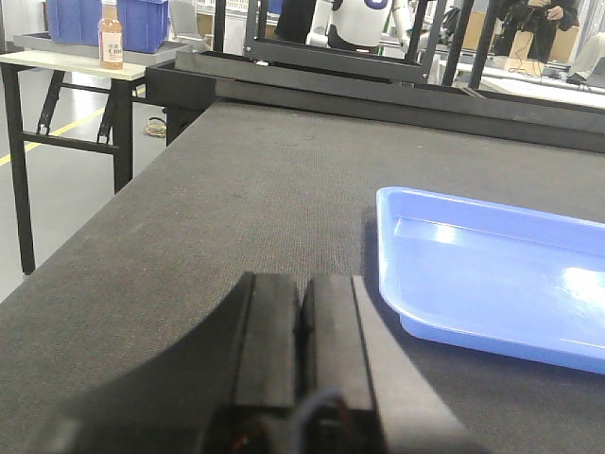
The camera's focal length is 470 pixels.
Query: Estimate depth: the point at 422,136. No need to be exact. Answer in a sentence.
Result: Seen from the camera, the point at 422,136 lies at a depth of 93 centimetres.
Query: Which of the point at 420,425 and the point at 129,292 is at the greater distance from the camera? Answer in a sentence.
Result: Ranking the point at 420,425 and the point at 129,292 by depth, the farther comes out as the point at 129,292.
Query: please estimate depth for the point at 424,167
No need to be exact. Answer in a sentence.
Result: Seen from the camera, the point at 424,167 lies at a depth of 74 centimetres.
